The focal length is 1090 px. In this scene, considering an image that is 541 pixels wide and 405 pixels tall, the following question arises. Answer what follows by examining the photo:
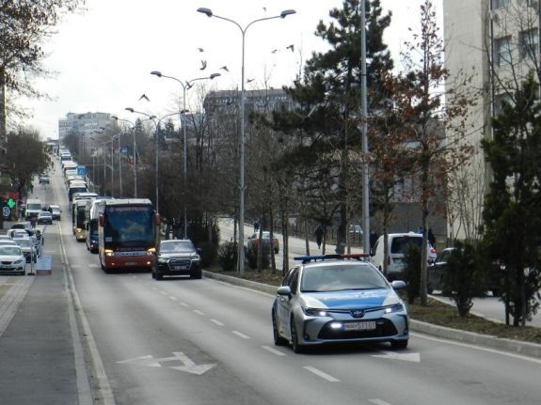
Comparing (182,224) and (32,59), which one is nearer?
(32,59)

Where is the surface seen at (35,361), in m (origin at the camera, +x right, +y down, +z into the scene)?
(-3.50, 2.37, 16.27)

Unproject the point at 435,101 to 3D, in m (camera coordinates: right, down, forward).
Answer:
(3.74, -2.29, 24.73)

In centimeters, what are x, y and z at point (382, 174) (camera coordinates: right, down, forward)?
(257, -65, 2495)

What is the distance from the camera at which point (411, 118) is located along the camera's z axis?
24.9 metres

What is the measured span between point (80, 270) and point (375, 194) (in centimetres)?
2763

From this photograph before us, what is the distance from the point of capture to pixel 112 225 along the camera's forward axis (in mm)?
54250

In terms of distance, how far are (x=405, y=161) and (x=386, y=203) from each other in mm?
2679

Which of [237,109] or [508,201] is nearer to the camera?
[508,201]

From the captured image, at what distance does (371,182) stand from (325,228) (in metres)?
5.56

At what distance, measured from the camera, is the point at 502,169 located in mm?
18084

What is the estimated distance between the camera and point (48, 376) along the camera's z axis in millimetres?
14225

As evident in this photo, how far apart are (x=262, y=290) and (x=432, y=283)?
6.70m

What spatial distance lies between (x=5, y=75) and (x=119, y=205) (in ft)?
88.2

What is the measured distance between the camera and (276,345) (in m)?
18.5

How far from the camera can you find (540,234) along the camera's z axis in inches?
707

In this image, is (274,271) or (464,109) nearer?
(464,109)

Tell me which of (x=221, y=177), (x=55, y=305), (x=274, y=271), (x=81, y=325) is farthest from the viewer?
(x=221, y=177)

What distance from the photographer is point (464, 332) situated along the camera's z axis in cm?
1830

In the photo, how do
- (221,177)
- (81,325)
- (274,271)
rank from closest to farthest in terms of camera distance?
(81,325) < (274,271) < (221,177)

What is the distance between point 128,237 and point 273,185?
42.5 feet

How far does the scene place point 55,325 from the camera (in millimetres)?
23918

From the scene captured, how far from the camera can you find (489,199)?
18.4 meters
